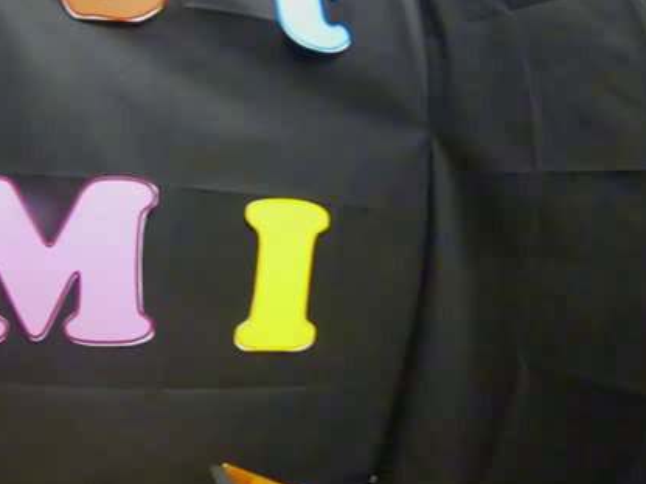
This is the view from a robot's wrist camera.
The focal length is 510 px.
Q1. Which one is closer to the lens, pixel (465, 483) or pixel (123, 22), in this image? Return JSON.
A1. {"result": "pixel (123, 22)"}

Q2. How far does the camera sit from pixel (336, 326)? Give it in cm. No need to be exact. Return JSON.
A2. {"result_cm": 99}

Q3. From the viewpoint of this shot, is pixel (497, 351) under 200 centimeters away? Return JSON.
A3. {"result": true}

Q4. Would you say pixel (106, 250) is behind pixel (241, 180), depth-wise, from the camera's view? Return JSON.
A4. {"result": false}

